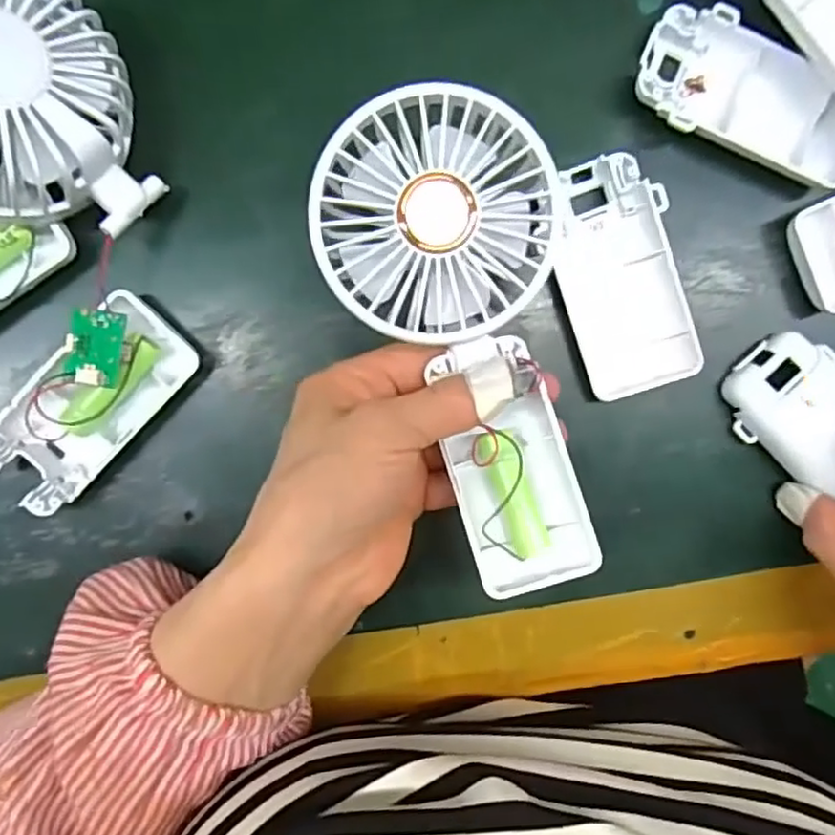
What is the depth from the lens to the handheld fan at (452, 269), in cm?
24.3
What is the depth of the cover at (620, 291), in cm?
27.6
